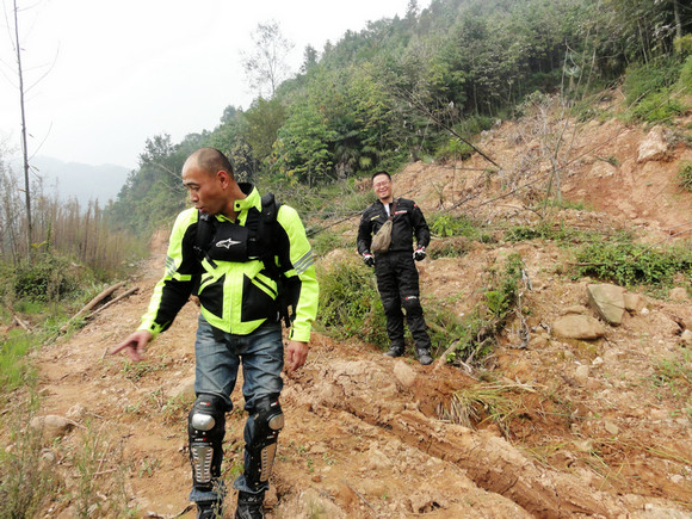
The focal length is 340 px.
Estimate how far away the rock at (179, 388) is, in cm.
300.9
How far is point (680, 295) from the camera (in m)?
3.963
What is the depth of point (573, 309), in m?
3.988
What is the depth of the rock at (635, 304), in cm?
388.4
